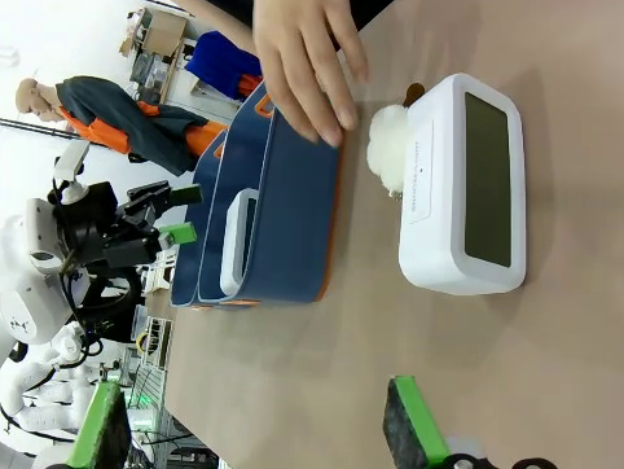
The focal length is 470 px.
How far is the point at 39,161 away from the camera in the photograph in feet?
11.693

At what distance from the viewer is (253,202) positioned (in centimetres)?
59.2

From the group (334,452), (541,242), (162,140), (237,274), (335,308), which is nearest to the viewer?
(541,242)

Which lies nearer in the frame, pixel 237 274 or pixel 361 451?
pixel 361 451

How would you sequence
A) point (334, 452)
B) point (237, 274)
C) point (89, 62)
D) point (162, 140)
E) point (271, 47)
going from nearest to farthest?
point (271, 47), point (334, 452), point (237, 274), point (162, 140), point (89, 62)

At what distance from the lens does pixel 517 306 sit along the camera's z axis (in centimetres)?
28.3

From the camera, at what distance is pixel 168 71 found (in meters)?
3.869

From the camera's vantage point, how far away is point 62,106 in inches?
75.86

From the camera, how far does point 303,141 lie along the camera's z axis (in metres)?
0.521

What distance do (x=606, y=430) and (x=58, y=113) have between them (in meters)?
2.337

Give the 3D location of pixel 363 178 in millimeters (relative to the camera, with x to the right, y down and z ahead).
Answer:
(55, -61, 499)

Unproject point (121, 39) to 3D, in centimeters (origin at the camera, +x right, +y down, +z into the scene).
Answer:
(-174.1, -182.7, 383.5)

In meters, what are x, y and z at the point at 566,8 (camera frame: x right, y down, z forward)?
(0.188, -0.168, 0.282)

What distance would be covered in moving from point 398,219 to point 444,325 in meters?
0.120

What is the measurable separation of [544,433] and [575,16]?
281 mm

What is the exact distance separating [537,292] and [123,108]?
2.038 m

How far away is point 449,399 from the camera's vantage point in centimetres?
31.3

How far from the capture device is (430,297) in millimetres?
362

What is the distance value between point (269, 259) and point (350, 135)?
185mm

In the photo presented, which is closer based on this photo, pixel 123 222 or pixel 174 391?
pixel 123 222

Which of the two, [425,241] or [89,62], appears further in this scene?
[89,62]

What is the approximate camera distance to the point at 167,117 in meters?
2.089

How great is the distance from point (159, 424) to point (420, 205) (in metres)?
2.024
